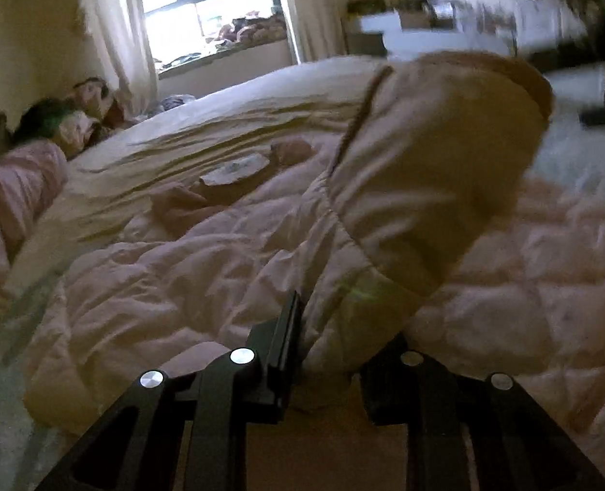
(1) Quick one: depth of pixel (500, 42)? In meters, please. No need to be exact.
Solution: 0.97 meters from the camera.
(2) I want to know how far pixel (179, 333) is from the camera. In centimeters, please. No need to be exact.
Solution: It's 17 centimeters away.
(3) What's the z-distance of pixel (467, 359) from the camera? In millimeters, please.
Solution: Roughly 141 millimeters.
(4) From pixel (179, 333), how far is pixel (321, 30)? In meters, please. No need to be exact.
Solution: Looks like 2.74 meters.
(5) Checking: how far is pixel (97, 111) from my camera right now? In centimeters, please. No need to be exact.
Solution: 148 centimeters.
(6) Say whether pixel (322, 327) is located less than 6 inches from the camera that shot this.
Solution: Yep
